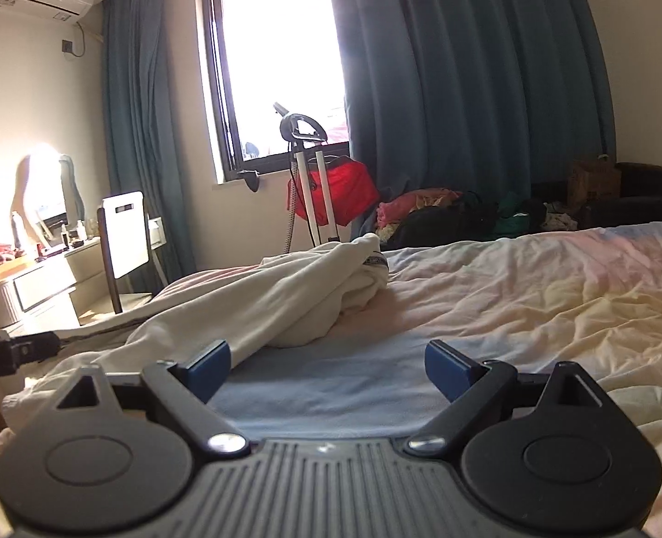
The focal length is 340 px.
distance camera the bed @ <530, 300>
I need it in meters.
Approx. 0.49 m.
Where along the depth axis is the spot at pixel <277, 168>, counting from the camera (meters)?
Approx. 1.87 m.
Given 3 m, is the spot at pixel <150, 82> nearer the camera than that? (Y/N)
Y.
what's the real distance the bed @ <530, 300> to the spot at pixel <150, 82>
I need it in meters.
Approx. 2.19 m.
Estimate depth: the spot at pixel <428, 103>. I need it in meters.
Approx. 1.54 m.
